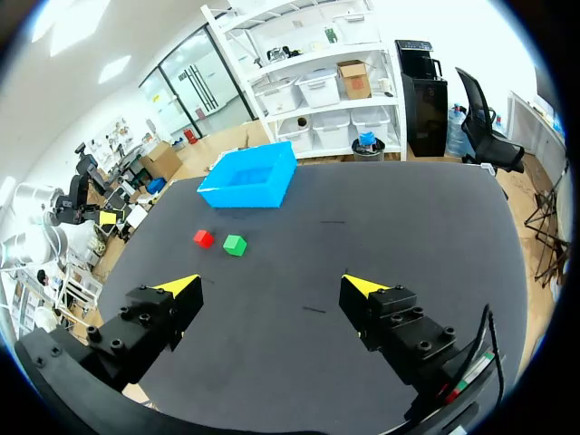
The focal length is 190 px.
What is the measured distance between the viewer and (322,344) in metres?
0.208

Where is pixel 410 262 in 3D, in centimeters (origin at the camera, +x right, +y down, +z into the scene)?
(19.8, 7.6, 23.1)

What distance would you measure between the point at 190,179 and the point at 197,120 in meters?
3.941

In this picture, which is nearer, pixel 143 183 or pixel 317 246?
pixel 317 246

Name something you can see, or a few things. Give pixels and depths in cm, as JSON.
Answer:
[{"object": "red cube", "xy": [202, 237], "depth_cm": 40.5}]

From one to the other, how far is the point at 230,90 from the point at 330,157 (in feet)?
8.858

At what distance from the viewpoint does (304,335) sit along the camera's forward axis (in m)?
0.226

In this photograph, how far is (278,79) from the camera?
1551 millimetres

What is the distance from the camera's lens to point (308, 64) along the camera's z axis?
4.376 feet

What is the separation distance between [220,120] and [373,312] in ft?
14.110

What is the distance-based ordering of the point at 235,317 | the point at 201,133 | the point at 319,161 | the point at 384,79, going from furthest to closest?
the point at 201,133
the point at 319,161
the point at 384,79
the point at 235,317

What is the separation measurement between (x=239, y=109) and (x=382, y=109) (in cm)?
290.0

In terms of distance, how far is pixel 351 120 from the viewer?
1405 millimetres

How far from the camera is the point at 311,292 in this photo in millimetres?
269

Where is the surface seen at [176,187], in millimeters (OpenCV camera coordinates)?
(-444, -105, 741)

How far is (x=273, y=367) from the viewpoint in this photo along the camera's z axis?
0.670 ft

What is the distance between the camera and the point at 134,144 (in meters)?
3.694

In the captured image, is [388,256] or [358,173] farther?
[358,173]
